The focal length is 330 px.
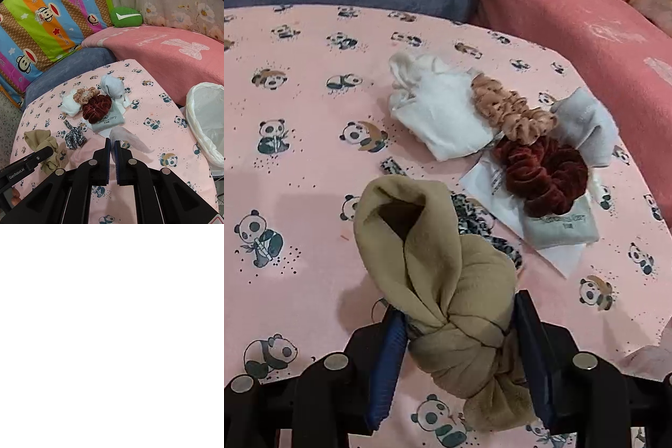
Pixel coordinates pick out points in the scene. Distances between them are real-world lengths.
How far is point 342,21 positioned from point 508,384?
0.38m

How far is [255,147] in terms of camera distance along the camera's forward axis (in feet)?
0.66

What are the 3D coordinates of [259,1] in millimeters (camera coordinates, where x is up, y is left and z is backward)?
(320, 281, -338)

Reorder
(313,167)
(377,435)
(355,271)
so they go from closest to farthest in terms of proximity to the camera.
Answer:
(377,435), (355,271), (313,167)

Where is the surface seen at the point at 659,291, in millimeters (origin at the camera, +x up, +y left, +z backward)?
(-64, -194, -255)

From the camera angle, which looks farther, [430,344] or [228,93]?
[228,93]

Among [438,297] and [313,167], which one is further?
[313,167]

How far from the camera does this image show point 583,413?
0.200 feet

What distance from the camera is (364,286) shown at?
0.604 ft

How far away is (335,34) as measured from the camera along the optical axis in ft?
0.96

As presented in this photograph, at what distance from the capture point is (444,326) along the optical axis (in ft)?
0.34

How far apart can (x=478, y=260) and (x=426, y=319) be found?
0.091 ft

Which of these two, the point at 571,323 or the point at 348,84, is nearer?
the point at 571,323

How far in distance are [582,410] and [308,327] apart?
0.15m

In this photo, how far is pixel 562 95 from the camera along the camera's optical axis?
1.196 feet

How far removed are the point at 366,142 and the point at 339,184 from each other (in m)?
0.04

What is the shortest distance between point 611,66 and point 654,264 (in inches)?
13.92

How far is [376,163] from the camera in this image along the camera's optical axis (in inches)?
8.98

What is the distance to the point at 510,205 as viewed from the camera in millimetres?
230

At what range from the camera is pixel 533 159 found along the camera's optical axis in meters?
0.22

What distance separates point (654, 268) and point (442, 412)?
235 mm

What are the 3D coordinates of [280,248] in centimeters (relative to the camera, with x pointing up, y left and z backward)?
(-1.5, 10.0, -17.7)

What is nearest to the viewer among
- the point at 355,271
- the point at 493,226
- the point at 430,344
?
the point at 430,344
